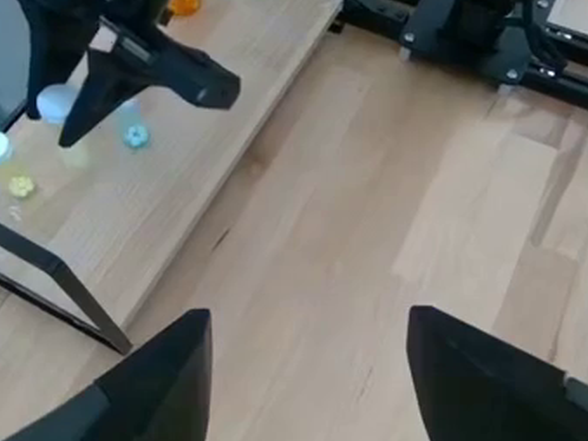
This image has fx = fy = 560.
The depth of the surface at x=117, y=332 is 41.1 centimeters.
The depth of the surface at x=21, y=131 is 49.8 centimeters.
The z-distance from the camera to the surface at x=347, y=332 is 46.5 centimeters.
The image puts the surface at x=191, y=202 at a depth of 46.9 centimeters.
